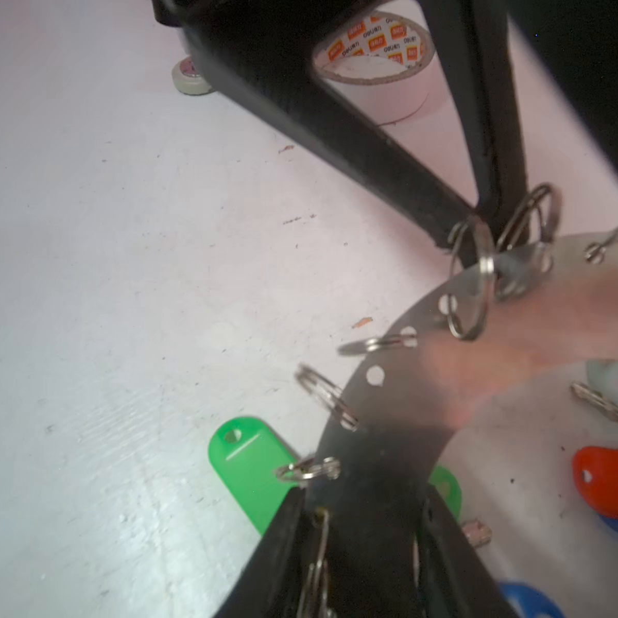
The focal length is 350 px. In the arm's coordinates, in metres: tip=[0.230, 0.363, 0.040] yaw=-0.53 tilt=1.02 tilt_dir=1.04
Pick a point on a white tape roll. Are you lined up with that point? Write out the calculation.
White tape roll: pixel (381, 88)
Where the gripper would land if lowered vertically: (353, 511)
Gap right in the picture: about 0.019 m
Gap up in the picture: about 0.206 m
Picture right, in the arm's axes = (cos(yaw), sin(yaw)) = (cos(-0.53), sin(-0.53)) = (0.863, -0.506)
Picture up, in the arm's axes = (-sin(yaw), cos(yaw)) = (0.506, 0.863)
Move = gap right * picture right + gap up * picture up = 0.019 * (0.863, -0.506) + 0.206 * (0.506, 0.863) = (0.121, 0.168) m
New position = tip + move = (0.230, 0.363) + (0.121, 0.168) = (0.351, 0.531) m
Length of the move = sqrt(0.121^2 + 0.168^2) = 0.207 m
Lined up (within 0.02 m)? 0.207 >= 0.02, so no
